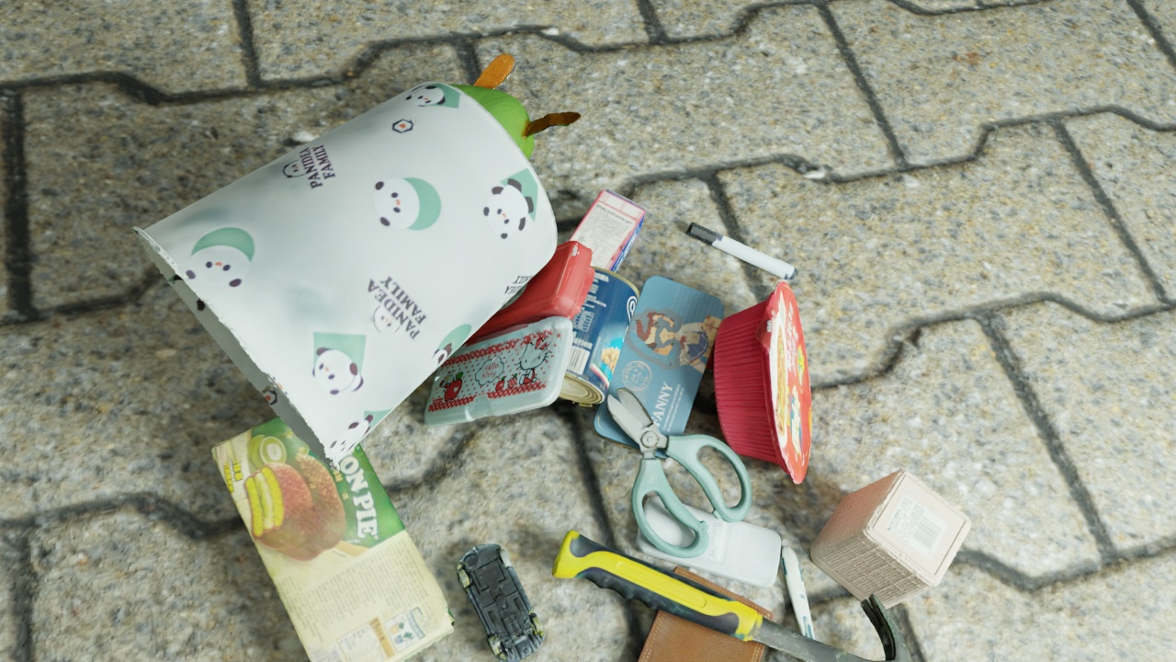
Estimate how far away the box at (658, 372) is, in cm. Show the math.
Edge pixels: (688, 286), (629, 447)
Real size across the line of sight ≈ 16.8 cm
Size in pixels = √((688 - 629)² + (447 - 286)²) = 171 px
Focal length ≈ 840 px
Distance from the camera = focal length × real size / size in pixels = 840 × 16.8 / 171 = 82.5 cm
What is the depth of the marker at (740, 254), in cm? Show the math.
Edge pixels: (688, 227), (794, 275)
Real size across the line of sight ≈ 13.2 cm
Size in pixels = √((794 - 688)² + (275 - 227)²) = 116 px
Distance from the camera = focal length × real size / size in pixels = 840 × 13.2 / 116 = 95.6 cm
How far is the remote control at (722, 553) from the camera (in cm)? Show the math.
Edge pixels: (638, 532), (777, 571)
Real size across the line of sight ≈ 13.7 cm
Size in pixels = √((777 - 638)² + (571 - 532)²) = 144 px
Distance from the camera = focal length × real size / size in pixels = 840 × 13.7 / 144 = 79.9 cm
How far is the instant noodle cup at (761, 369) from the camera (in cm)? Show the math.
Edge pixels: (779, 282), (800, 483)
Real size across the line of sight ≈ 19.4 cm
Size in pixels = √((800 - 779)² + (483 - 282)²) = 202 px
Distance from the camera = focal length × real size / size in pixels = 840 × 19.4 / 202 = 80.7 cm
